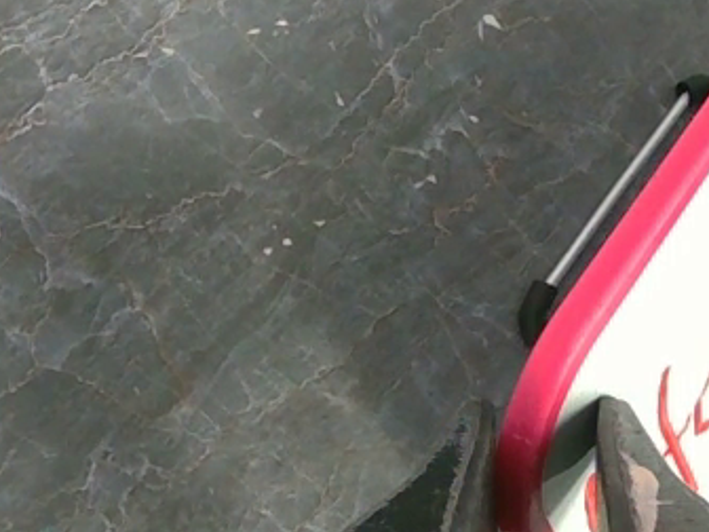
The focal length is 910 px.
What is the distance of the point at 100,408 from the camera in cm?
29.7

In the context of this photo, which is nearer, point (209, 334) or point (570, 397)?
point (570, 397)

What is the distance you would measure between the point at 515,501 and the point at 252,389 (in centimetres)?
19.2

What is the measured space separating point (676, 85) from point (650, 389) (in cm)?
27.6

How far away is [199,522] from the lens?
301 mm

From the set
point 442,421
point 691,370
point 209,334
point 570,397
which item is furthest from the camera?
point 442,421

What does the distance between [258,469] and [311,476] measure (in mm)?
18

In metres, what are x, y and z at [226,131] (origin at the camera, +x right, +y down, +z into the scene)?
(-0.040, -0.044, 0.323)

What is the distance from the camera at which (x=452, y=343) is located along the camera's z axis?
33.9 centimetres

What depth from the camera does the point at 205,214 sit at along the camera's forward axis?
31.6cm

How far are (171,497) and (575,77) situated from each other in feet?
0.736

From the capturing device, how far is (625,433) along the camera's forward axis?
118 millimetres

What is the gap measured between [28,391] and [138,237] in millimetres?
56

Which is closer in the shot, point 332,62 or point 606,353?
point 606,353

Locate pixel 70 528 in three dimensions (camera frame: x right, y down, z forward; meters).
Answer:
(-0.081, 0.078, 0.289)

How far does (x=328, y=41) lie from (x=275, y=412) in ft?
0.437

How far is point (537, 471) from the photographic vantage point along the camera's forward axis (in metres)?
0.128

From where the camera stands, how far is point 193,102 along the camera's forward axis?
32.1 centimetres

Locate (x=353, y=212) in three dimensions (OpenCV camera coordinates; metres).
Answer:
(0.001, -0.019, 0.334)

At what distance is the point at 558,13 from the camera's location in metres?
0.377

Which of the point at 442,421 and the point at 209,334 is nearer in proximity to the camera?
the point at 209,334

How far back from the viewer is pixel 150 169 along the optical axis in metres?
0.313

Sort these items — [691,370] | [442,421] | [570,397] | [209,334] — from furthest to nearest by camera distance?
1. [442,421]
2. [209,334]
3. [691,370]
4. [570,397]
